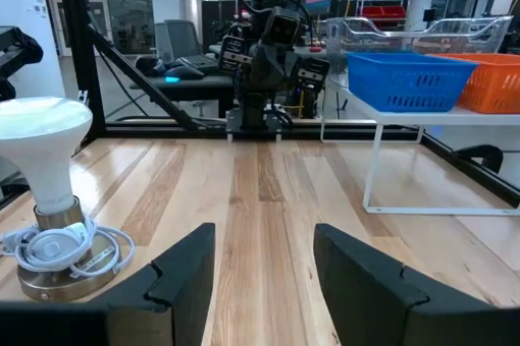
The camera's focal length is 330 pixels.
Which of the blue basket at pixel (402, 81) and the orange basket at pixel (513, 84) has the smaller distance to the fingertips? -> blue basket
